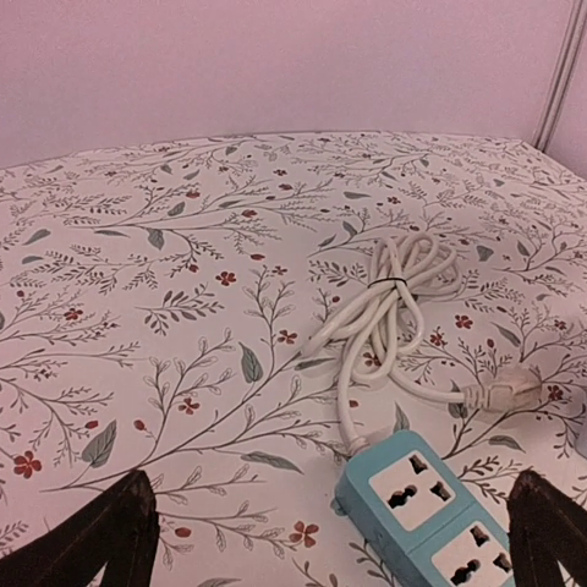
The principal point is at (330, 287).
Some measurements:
What is the position of the teal power strip relative to the gripper's fingertip point, as x, y, z in cm with camera axes x forward, y left, z up? -> 7.8, -4.4, -6.0
